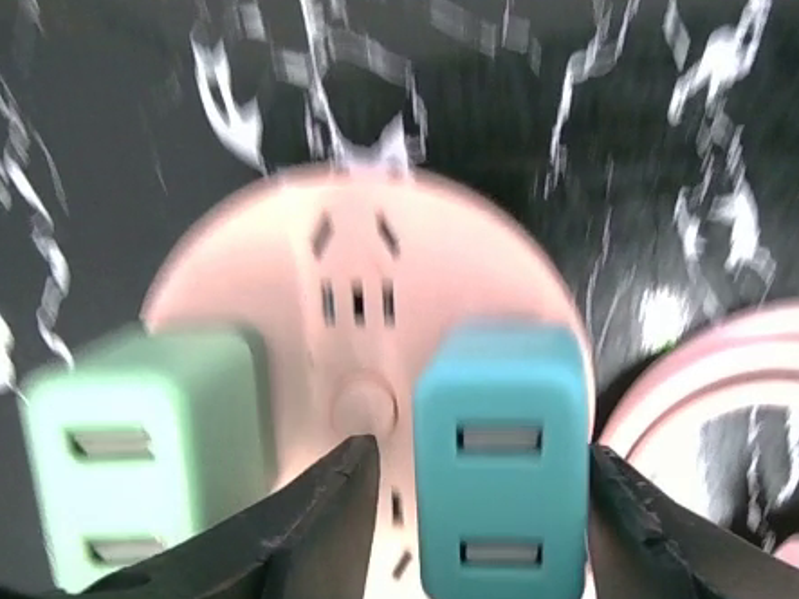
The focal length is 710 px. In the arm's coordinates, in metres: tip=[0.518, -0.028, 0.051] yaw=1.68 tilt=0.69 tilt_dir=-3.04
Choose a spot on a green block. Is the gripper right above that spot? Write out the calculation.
Green block: at (145, 453)
Going straight down, the gripper lands at: (480, 460)
Gap right in the image ≈ -0.054 m
Gap up in the image ≈ 0.012 m
Image right, in the arm's axes = (cos(yaw), sin(yaw)) = (cos(1.68), sin(1.68)) = (-0.109, 0.994)
Image up, in the arm's axes = (-sin(yaw), cos(yaw)) = (-0.994, -0.109)
Move = gap right × image right + gap up × image up = -0.054 × (-0.109, 0.994) + 0.012 × (-0.994, -0.109) = (-0.006, -0.055) m
New position = tip + move = (0.518, -0.028) + (-0.006, -0.055) = (0.512, -0.083) m
Length of the move = √((-0.006)² + (-0.055)²) = 0.055 m
Lined up (within 0.02 m)? 0.055 ≥ 0.02, so no
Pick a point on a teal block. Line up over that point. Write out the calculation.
Teal block: at (502, 462)
Going straight down, the gripper lands at: (480, 460)
Gap right in the image ≈ 0.003 m
Gap up in the image ≈ 0.011 m
Image right, in the arm's axes = (cos(yaw), sin(yaw)) = (cos(1.68), sin(1.68)) = (-0.109, 0.994)
Image up, in the arm's axes = (-sin(yaw), cos(yaw)) = (-0.994, -0.109)
Move = gap right × image right + gap up × image up = 0.003 × (-0.109, 0.994) + 0.011 × (-0.994, -0.109) = (-0.011, 0.002) m
New position = tip + move = (0.518, -0.028) + (-0.011, 0.002) = (0.507, -0.026) m
Length of the move = √((-0.011)² + 0.002²) = 0.011 m
Lined up already (within 0.02 m)? 0.011 < 0.02, so yes
